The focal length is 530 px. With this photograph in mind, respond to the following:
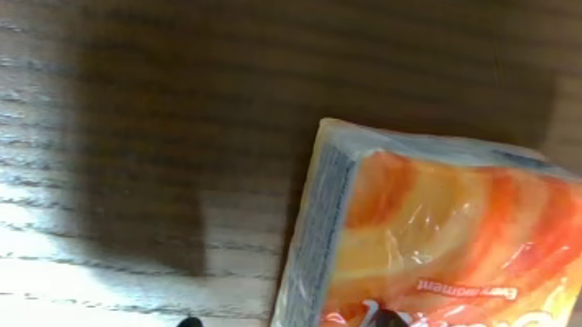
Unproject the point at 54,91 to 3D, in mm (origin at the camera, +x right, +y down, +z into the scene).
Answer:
(-42, -13, 92)

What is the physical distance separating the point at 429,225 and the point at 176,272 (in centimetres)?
5.1

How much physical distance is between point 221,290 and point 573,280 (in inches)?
2.81

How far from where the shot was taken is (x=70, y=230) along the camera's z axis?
0.099m

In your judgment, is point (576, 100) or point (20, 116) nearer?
point (20, 116)

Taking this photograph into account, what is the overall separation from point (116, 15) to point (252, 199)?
1.70 inches

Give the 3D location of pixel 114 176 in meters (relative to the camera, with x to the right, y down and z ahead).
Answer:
(-0.033, 0.002, 0.099)

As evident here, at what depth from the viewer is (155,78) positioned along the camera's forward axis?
96mm

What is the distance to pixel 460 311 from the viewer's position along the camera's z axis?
0.332 ft

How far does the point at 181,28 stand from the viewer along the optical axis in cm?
9.4

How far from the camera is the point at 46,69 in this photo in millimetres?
90

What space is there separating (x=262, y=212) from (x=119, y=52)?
4.2cm

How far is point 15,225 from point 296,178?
5.4 centimetres

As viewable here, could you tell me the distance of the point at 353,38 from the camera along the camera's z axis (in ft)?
0.339

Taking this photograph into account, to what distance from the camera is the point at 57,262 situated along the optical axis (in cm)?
10.1

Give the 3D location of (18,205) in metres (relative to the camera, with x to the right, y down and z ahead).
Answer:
(-0.050, 0.008, 0.096)

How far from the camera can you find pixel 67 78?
9.2 cm

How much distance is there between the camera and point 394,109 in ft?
0.360

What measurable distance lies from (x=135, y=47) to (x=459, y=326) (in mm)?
80

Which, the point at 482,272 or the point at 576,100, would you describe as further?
the point at 576,100
